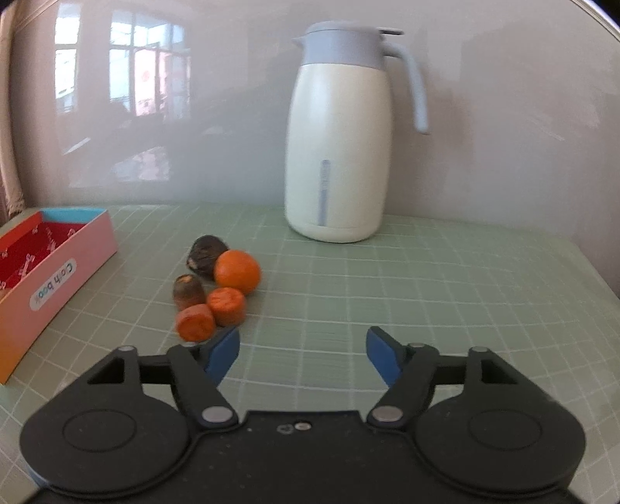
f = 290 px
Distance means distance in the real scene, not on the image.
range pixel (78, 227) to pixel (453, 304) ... 48.9cm
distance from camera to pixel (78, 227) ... 32.1cm
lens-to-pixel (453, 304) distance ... 26.8cm
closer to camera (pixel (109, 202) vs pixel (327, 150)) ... Pixel (327, 150)
